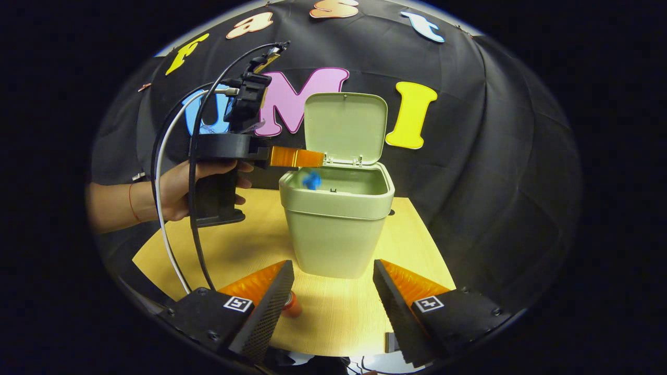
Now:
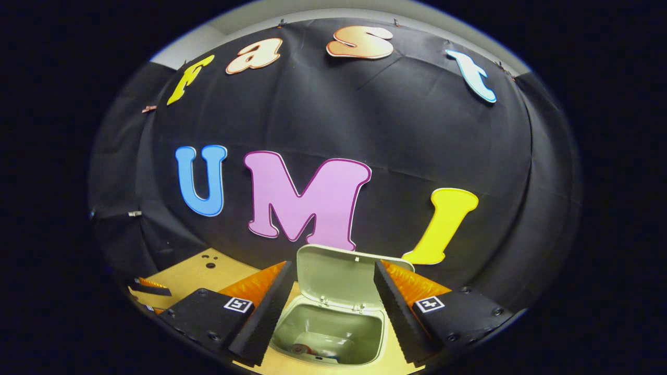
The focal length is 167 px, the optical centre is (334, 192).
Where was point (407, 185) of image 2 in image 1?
[376, 81]
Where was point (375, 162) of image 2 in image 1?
[351, 68]
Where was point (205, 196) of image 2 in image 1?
[213, 121]
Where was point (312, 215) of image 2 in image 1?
hidden
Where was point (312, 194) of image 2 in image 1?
[307, 91]
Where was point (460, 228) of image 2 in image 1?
[428, 115]
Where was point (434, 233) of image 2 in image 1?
[407, 118]
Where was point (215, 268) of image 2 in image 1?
hidden
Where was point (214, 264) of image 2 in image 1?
hidden
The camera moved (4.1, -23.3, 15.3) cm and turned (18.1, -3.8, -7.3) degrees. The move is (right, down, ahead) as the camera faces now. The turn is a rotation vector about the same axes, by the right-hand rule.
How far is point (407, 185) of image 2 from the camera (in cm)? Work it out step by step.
In image 1: (376, 81)
Lens distortion: too large to triangulate
Estimated depth ≈ 38.3 cm
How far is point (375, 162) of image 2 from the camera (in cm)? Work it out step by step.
In image 1: (351, 68)
Lens distortion: too large to triangulate
Estimated depth ≈ 38.4 cm
